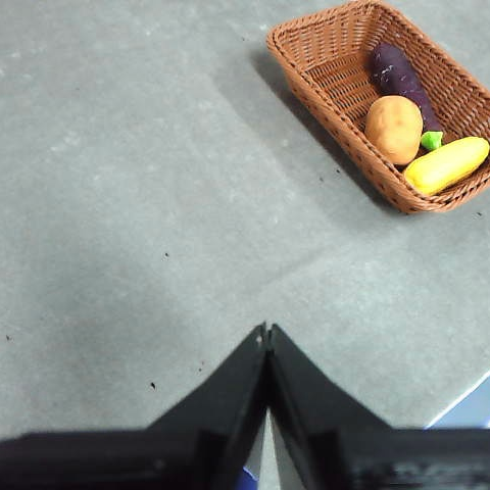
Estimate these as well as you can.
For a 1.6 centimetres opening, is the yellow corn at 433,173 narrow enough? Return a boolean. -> false
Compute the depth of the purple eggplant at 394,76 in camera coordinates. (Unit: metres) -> 0.549 metres
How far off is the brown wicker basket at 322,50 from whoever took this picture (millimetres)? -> 582 millimetres
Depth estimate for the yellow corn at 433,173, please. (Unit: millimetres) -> 466 millimetres
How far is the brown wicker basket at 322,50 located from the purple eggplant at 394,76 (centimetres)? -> 9.8 centimetres
